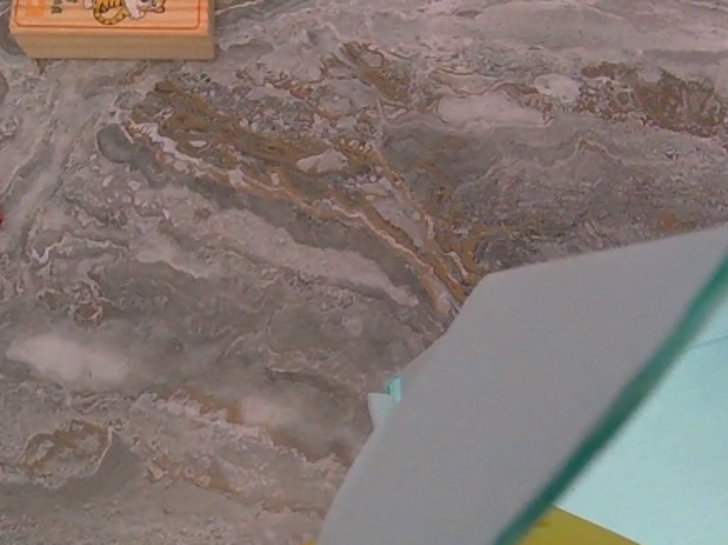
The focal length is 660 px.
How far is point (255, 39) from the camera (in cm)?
23.3
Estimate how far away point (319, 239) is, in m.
0.212
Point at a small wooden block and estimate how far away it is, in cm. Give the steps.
Pixel: (75, 9)
Opposite edges: (12, 8), (212, 12)
Apparent size = √((212 - 12)² + (12 - 8)²) = 200 px
Actual size ≈ 6.1 cm
Depth = focal length × actual size / apparent size = 660 × 6.1 / 200 = 20.1 cm
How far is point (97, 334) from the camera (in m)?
0.190
